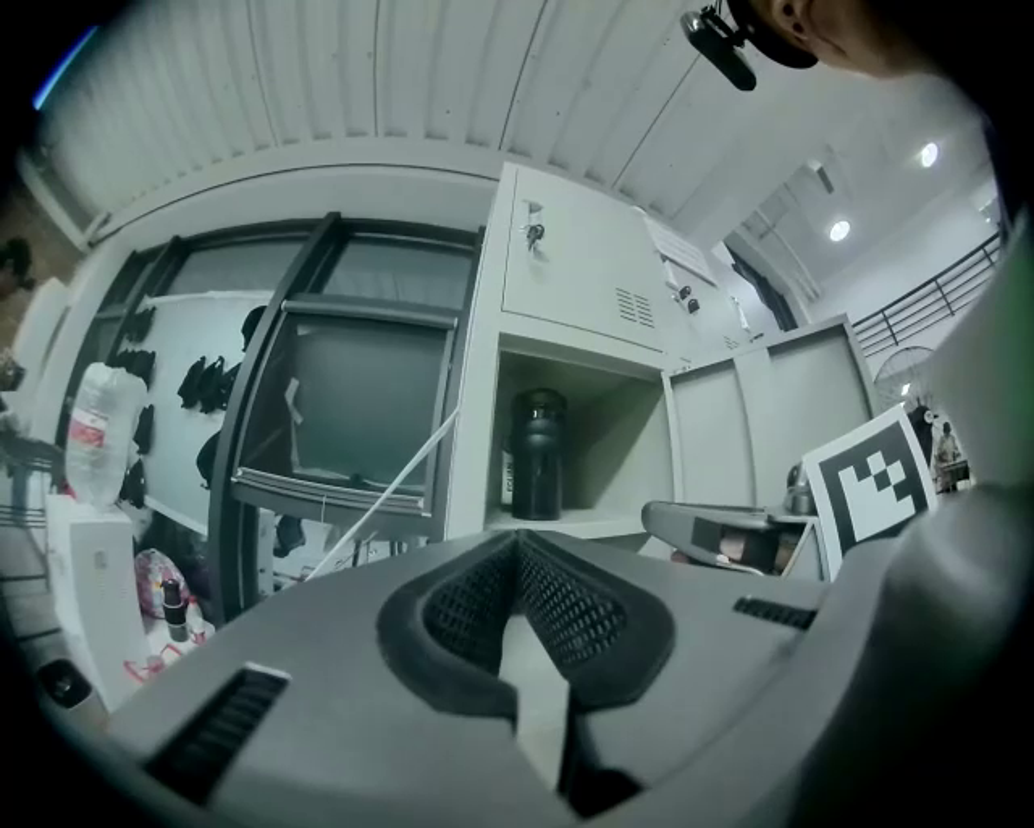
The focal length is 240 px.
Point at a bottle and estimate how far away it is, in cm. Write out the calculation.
Location: (537, 455)
Edge pixels: (510, 452), (563, 455)
Size in pixels = sqrt((563 - 510)^2 + (455 - 452)^2) = 53 px
Actual size: about 7.7 cm
Depth = focal length * actual size / size in pixels = 240 * 7.7 / 53 = 34.9 cm
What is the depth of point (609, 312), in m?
0.34
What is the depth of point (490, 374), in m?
0.26
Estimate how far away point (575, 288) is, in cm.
33.2
